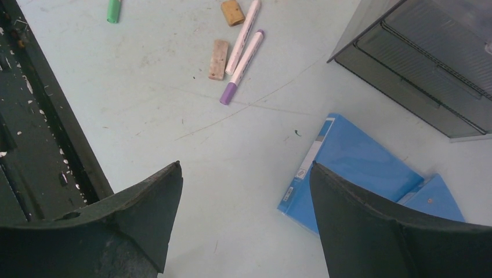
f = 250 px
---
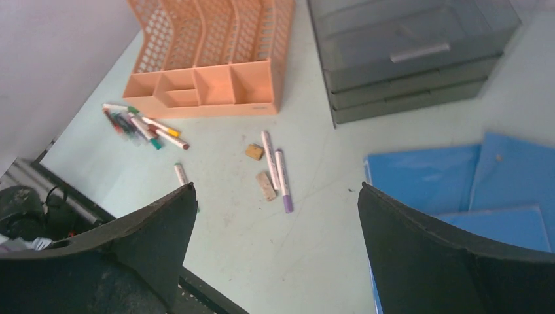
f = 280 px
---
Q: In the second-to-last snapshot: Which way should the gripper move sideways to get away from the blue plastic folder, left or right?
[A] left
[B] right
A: A
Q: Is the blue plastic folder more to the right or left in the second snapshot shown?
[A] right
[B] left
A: A
